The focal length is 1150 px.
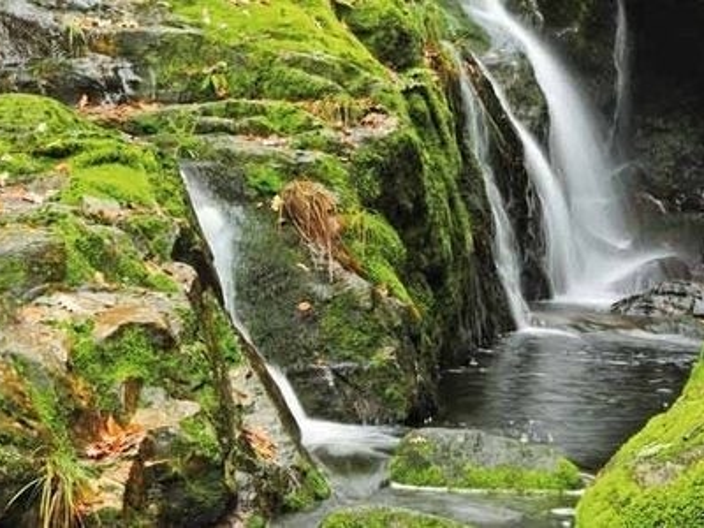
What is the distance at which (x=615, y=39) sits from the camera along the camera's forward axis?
24231 millimetres

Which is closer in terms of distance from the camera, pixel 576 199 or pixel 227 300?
pixel 227 300

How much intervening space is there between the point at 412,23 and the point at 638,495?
11.5 m

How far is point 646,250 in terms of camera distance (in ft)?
76.5

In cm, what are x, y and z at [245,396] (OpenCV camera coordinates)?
(-67, 84, 728)

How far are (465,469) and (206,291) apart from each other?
2.19m

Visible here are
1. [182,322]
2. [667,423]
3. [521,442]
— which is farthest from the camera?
[521,442]

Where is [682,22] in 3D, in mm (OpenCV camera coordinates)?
(6856, -5029, 23559)

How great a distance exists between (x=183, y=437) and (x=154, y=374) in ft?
1.45

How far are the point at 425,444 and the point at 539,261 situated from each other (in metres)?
11.6

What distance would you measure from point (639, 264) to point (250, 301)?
13.9 metres

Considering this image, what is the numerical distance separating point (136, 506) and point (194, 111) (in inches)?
259

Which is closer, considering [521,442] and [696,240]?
[521,442]

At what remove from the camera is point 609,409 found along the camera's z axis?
10668mm

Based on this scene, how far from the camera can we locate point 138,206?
7773 millimetres

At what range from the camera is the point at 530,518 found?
653 cm

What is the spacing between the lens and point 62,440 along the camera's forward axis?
5.01m

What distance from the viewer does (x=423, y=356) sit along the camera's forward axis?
10.7 m

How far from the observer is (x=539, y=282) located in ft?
61.3

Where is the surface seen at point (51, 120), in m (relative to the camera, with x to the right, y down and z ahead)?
(-2.22, -1.06, 8.57)

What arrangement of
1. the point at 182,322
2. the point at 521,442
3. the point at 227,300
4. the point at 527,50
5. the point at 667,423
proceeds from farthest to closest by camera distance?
the point at 527,50 → the point at 227,300 → the point at 521,442 → the point at 182,322 → the point at 667,423

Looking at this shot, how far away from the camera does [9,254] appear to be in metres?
5.86

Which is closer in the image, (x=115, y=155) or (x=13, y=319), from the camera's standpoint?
(x=13, y=319)
